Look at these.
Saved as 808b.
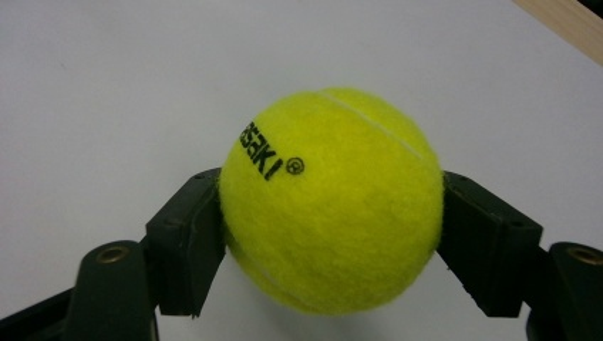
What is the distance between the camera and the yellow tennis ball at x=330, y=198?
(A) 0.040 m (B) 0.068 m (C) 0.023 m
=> B
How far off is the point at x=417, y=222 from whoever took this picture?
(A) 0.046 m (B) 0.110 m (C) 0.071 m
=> C
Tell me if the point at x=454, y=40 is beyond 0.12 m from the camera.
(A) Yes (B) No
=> A
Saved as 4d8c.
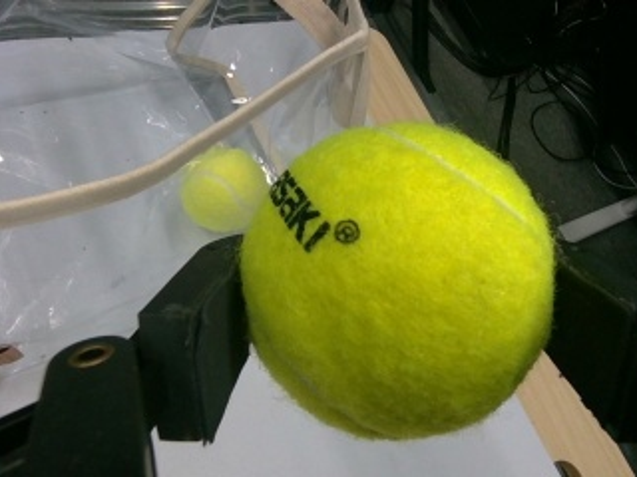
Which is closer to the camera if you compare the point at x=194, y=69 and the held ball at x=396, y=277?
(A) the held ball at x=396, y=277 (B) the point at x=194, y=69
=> A
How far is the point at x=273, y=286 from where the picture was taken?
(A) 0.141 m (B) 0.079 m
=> B
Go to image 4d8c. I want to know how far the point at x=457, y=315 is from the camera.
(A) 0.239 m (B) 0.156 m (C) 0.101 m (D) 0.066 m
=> D
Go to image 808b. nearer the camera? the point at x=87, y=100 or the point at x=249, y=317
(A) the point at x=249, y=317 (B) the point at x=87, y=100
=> A
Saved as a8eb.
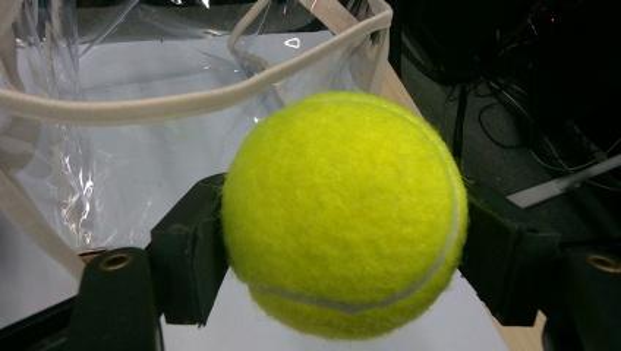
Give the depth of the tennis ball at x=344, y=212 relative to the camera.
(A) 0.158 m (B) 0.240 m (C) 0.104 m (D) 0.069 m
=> D
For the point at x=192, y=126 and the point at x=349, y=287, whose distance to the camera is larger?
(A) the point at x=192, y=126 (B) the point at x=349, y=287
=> A
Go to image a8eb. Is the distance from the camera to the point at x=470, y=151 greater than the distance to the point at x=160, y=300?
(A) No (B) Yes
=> B
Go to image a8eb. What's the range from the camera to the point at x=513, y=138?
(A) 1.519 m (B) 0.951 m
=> A
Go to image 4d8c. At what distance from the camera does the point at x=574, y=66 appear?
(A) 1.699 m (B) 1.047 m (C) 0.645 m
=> A
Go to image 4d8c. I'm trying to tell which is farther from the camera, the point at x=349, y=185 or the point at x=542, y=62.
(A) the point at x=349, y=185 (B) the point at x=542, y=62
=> B
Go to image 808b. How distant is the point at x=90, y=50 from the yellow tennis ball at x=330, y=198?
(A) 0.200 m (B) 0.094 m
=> A
